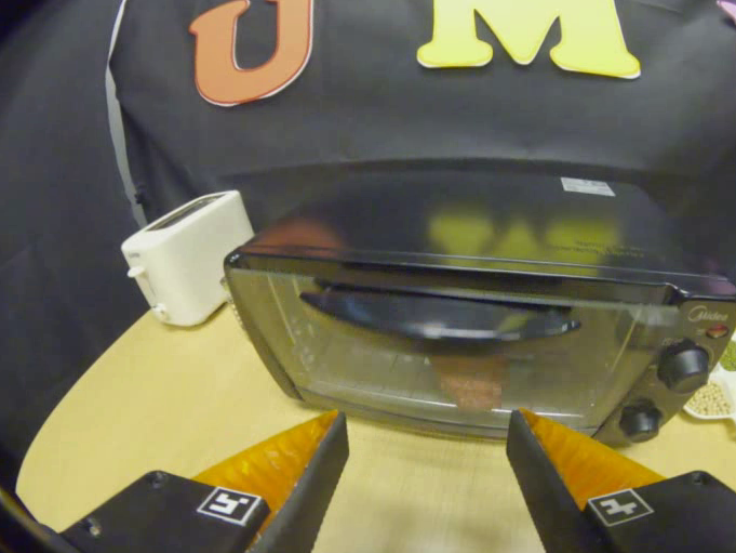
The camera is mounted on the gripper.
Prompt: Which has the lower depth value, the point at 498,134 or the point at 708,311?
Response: the point at 708,311

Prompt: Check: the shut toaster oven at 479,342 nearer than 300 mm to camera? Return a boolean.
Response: true

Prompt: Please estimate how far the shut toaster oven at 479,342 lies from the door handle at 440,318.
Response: 24 mm

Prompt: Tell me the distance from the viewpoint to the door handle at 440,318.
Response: 175 mm

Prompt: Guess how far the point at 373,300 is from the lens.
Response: 194 mm

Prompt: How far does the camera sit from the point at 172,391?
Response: 372 mm

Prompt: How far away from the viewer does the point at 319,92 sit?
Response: 519 mm

